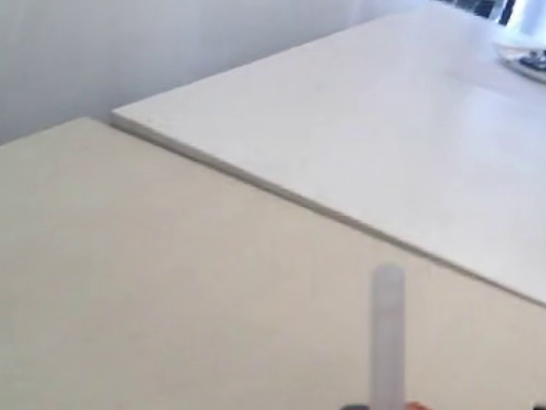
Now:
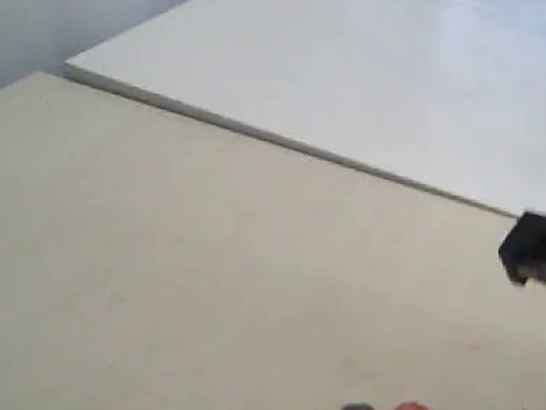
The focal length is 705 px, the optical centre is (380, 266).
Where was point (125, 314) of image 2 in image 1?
[142, 352]
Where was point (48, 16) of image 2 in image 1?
[101, 67]
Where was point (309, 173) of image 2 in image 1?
[334, 237]
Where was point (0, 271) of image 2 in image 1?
[26, 298]
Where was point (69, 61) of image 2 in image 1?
[116, 110]
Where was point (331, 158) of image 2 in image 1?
[356, 225]
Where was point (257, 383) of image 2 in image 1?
out of view
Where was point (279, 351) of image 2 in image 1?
[289, 406]
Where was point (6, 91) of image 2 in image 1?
[53, 131]
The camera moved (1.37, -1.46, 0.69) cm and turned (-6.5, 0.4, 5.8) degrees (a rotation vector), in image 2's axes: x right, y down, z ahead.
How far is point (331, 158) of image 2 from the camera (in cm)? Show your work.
Same point in image 1: (356, 225)
Lens distortion: small
With the camera's turn undone = (356, 225) rotated by (6.5, -0.4, -5.8) degrees = (343, 147)
Shift in x = 343 - 331 = 12 px
Pixels from centre = 343 - 380 = -37 px
Depth = (focal length * move right - pixels from centre * move ahead) / shift = (705 * 1.37 - (-37) * 0.69) / 12 = (965.85 - (-25.53)) / 12 = 991.38 / 12 = 82.6 cm
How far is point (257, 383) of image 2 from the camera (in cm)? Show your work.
Same point in image 1: out of view, so can't triangulate
Depth: about 54.6 cm
